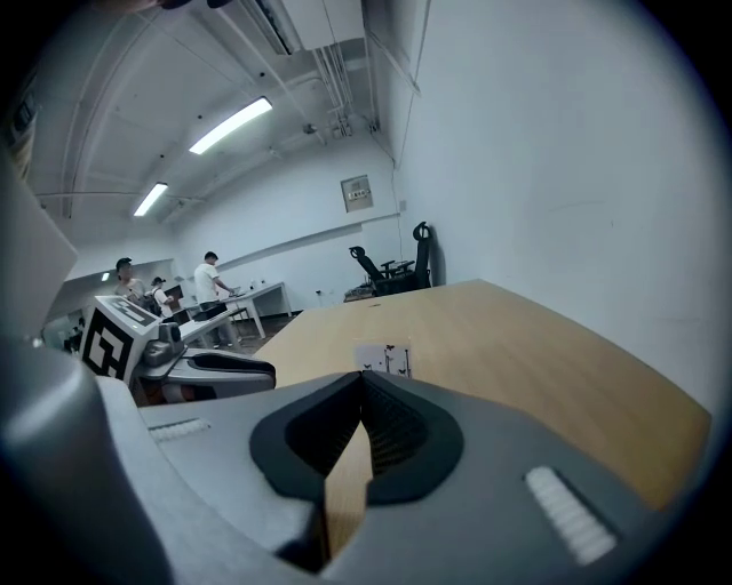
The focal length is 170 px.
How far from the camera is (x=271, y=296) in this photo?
11.043ft

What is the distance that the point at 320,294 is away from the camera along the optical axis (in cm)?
326.1

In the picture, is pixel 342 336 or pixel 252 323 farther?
pixel 252 323

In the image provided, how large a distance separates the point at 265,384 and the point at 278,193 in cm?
348.7

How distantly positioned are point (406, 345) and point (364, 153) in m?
3.170

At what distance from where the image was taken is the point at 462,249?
97.7cm

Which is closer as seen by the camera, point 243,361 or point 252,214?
point 243,361

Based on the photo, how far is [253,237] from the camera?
9.893 feet

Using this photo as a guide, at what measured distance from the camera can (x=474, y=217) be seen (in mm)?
750

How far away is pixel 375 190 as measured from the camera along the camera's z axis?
8.414ft

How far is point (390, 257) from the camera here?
2.829m

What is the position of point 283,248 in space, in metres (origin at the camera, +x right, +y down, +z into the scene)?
(-1.527, -0.783, 3.087)

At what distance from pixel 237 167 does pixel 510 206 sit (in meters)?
3.890

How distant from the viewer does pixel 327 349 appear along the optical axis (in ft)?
1.698

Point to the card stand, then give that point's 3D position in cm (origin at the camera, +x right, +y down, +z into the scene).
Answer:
[386,360], at (3.4, 10.6, 24.5)

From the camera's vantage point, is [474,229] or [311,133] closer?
[474,229]

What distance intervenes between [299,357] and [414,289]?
130.0cm

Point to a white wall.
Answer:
[572, 170]

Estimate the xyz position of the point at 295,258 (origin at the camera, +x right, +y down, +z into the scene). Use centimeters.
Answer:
(-127.3, -57.9, 311.8)
